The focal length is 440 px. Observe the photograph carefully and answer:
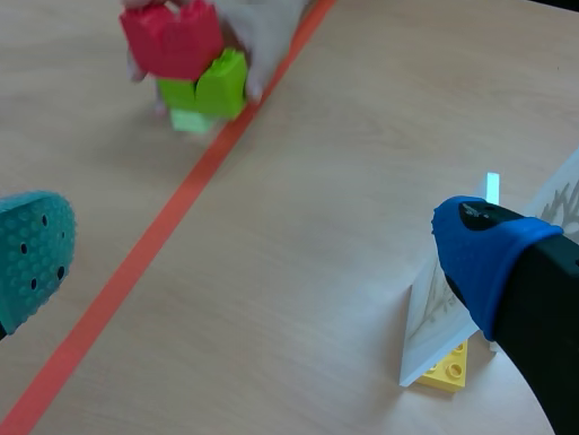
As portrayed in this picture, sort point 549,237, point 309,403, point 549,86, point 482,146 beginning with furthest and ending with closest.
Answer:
1. point 549,86
2. point 482,146
3. point 309,403
4. point 549,237

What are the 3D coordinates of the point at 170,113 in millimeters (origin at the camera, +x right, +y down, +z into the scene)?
(-107, -94, 398)

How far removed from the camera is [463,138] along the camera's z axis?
0.411 meters

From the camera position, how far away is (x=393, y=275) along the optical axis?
0.340 meters

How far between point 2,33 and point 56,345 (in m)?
0.390

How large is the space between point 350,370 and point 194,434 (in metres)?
0.109

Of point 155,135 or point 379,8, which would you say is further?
point 379,8

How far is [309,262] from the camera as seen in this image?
34.6 centimetres

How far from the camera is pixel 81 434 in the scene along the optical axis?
0.284 metres

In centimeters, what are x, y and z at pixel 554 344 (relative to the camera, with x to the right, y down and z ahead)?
(4.6, 2.2, 7.5)

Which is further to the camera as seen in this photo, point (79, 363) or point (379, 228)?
point (379, 228)

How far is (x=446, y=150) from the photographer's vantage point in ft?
1.321

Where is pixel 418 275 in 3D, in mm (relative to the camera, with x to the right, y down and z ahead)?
(94, 42, 322)

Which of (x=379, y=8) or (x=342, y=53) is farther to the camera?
(x=379, y=8)

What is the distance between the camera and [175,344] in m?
0.313

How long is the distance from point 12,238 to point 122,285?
25.4cm

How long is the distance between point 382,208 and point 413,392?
5.72 inches

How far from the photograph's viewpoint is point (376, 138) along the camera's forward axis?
16.19 inches

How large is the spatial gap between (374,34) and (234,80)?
0.225 metres

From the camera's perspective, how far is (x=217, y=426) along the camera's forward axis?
28.6 cm

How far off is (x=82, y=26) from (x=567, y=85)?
0.539 metres

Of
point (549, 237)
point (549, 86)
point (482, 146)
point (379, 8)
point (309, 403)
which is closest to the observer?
point (549, 237)

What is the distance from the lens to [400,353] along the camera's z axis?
1.015ft
